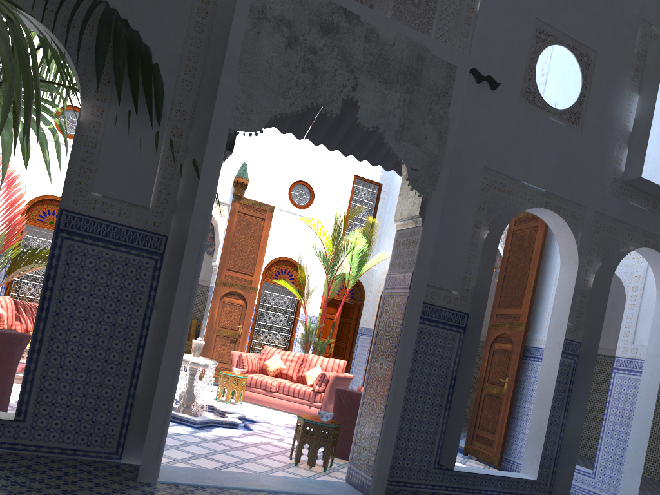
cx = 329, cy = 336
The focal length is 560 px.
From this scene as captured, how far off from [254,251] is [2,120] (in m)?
5.54

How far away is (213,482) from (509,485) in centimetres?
202

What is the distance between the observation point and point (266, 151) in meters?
7.59

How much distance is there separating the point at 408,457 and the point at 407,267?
1.13 m

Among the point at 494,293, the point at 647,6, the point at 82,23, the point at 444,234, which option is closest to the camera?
the point at 82,23

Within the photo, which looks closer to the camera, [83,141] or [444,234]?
[83,141]

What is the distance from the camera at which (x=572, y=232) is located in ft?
11.6

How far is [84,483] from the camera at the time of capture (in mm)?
2285

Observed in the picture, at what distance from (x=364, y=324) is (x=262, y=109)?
19.4 ft

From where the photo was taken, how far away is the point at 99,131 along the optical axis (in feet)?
8.40

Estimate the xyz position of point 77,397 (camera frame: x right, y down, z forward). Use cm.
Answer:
(-116, 28, 260)

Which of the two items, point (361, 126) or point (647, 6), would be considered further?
point (647, 6)

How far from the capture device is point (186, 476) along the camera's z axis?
2.65 meters

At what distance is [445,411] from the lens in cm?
343

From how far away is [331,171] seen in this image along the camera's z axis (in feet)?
26.2

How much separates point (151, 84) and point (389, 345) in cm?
172

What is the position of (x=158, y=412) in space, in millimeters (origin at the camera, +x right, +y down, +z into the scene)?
(-749, 333, 2472)

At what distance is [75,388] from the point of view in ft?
8.51

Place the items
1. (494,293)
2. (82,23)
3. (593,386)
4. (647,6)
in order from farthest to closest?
(494,293)
(593,386)
(647,6)
(82,23)

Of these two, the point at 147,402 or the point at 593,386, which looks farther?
the point at 593,386

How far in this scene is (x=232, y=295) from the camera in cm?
748

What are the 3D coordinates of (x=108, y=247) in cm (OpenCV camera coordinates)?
(-102, -41, 261)

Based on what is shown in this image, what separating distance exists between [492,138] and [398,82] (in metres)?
0.89
